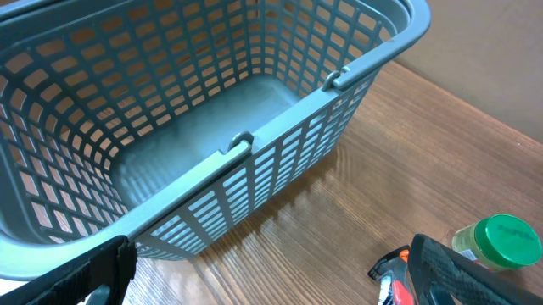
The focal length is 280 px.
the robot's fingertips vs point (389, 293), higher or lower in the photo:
Higher
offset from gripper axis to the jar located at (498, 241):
Right: 292mm; down: 184mm
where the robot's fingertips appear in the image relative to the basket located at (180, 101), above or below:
Below
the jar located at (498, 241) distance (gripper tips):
396mm
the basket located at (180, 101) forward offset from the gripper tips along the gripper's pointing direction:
409mm
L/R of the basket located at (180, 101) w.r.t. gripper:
Left
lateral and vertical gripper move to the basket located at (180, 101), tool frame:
Left: 164mm; down: 60mm
